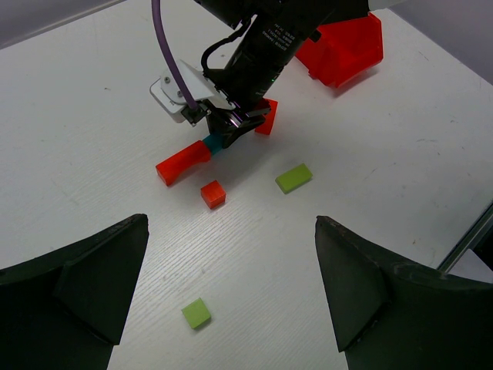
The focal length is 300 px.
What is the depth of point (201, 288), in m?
0.38
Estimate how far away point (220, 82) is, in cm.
34.9
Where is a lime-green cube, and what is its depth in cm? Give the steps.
Pixel: (196, 312)
Endpoints: (190, 304), (202, 324)
Size in the image = √((202 - 190)² + (324 - 304)²) = 23 px
Physical size ≈ 2.6 cm
Depth = focal length × physical size / size in the image = 300 × 2.6 / 23 = 33.9 cm
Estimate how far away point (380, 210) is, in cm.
44.8
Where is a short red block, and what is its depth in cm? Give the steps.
Pixel: (212, 193)
Endpoints: (208, 184), (219, 204)
Size in the image = √((219 - 208)² + (204 - 184)²) = 23 px
Physical size ≈ 3.2 cm
Depth = focal length × physical size / size in the image = 300 × 3.2 / 23 = 41.7 cm
